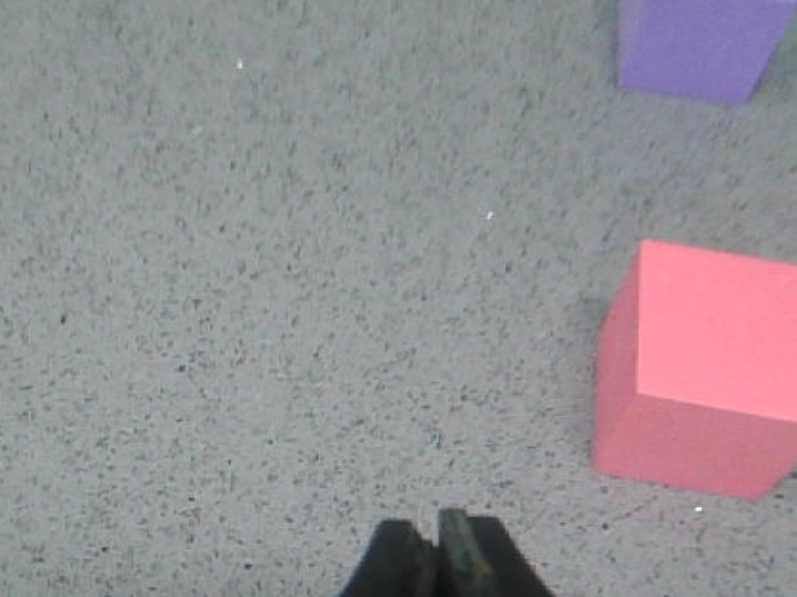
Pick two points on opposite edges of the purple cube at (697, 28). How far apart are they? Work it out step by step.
True size: about 7.4 cm
Opposite edges: (618, 28), (786, 28)
Size in pixels = 786 - 618 = 168 px
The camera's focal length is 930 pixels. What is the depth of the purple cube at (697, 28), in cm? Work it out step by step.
Depth = focal length * true size / size in pixels = 930 * 7.4 / 168 = 41.0 cm
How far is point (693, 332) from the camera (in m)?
0.297
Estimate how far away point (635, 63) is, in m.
0.425
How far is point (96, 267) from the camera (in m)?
0.361
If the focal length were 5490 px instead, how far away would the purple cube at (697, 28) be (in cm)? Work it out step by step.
Depth = focal length * true size / size in pixels = 5490 * 7.4 / 168 = 241.8 cm
